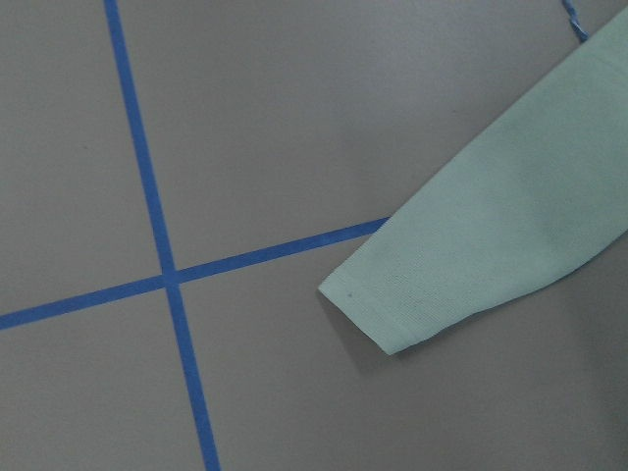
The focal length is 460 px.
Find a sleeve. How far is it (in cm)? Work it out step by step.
Pixel: (524, 206)
Edge pixels: (469, 144), (577, 267)
Size in the image = √((577 − 469)² + (267 − 144)²) = 164 px
Real size ≈ 13.4 cm
Distance from the camera = focal length × real size ÷ size in the image = 460 × 13.4 ÷ 164 = 37.6 cm
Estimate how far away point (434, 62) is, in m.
0.392
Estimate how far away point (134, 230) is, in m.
0.334
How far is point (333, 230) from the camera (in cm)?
35.6
